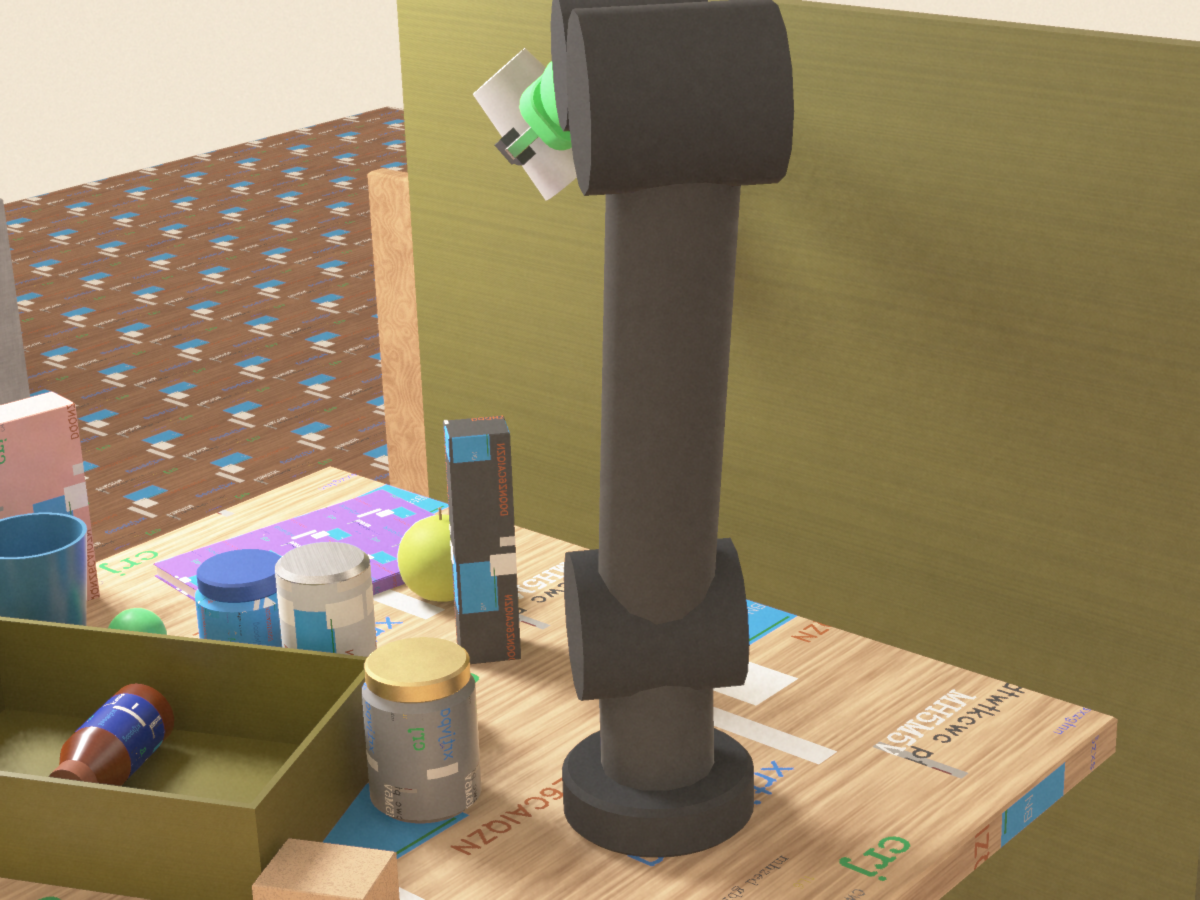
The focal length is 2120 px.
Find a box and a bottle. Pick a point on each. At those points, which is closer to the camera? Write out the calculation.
Box: at (483, 538), depth ≈ 154.5 cm
Bottle: at (117, 737), depth ≈ 140.2 cm
Depths: 140.2 < 154.5
Answer: bottle
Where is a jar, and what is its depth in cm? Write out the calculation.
Location: (421, 730)
Opposite edges: (415, 637), (426, 822)
Size in the image = √((426 − 415)² + (822 − 637)²) = 185 px
Physical size ≈ 11.9 cm
Distance from the camera = focal length × physical size ÷ size in the image = 2120 × 11.9 ÷ 185 = 136.4 cm
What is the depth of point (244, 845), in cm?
126.4
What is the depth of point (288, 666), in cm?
144.7
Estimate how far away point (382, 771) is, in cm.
136.2
